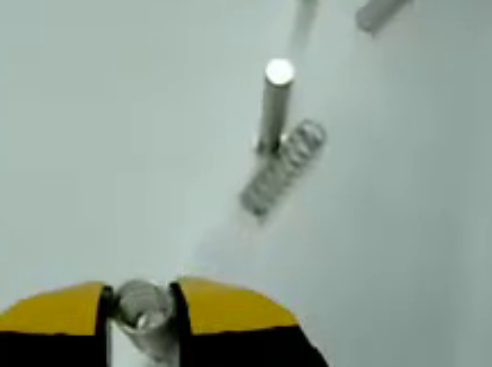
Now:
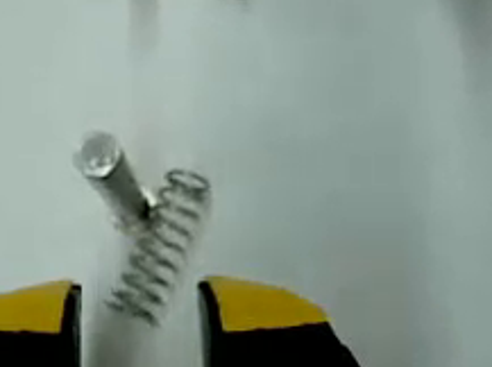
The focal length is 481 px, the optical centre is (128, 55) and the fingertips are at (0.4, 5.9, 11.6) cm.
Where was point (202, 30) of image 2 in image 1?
[338, 52]
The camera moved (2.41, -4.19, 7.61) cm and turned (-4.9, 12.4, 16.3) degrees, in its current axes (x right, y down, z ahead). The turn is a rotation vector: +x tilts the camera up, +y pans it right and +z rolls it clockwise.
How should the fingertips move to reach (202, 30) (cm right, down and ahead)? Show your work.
Same point in image 1: (338, 52)
Lens distortion: too large to triangulate
Estimated depth ~ 19.7 cm
Right of the camera = (x - centre x) * depth / focal length = (202 - 128) * 19.7 / 481 = 3.0 cm
Down from the camera = (y - centre y) * depth / focal length = (30 - 55) * 19.7 / 481 = -1.0 cm
From the fingertips = (right, down, depth) - fingertips = (3.0, -1.0, 19.7) - (0.4, 5.9, 11.6) = (2.6, -6.9, 8.1) cm
Between the fingers? no
